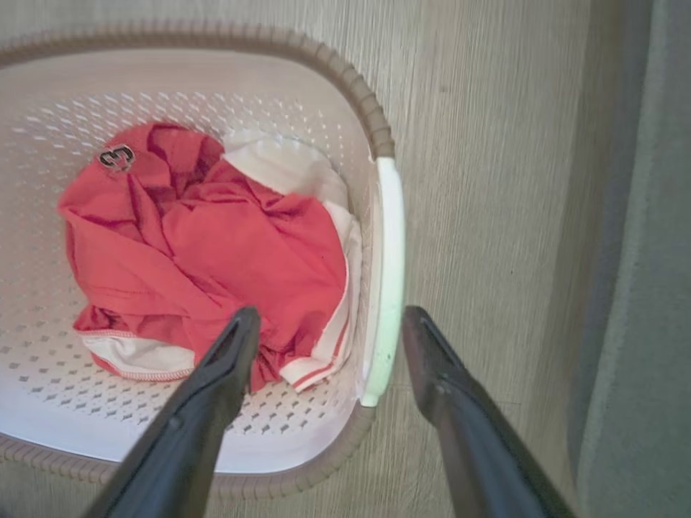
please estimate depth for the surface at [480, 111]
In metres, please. 0.309 metres.
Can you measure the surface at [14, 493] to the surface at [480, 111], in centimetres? 60.7 centimetres.
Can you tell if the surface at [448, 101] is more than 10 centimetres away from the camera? Yes.
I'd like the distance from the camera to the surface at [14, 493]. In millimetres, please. 353 millimetres.
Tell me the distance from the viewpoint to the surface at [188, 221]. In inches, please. 10.4 inches.
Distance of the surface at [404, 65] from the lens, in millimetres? 313 millimetres.
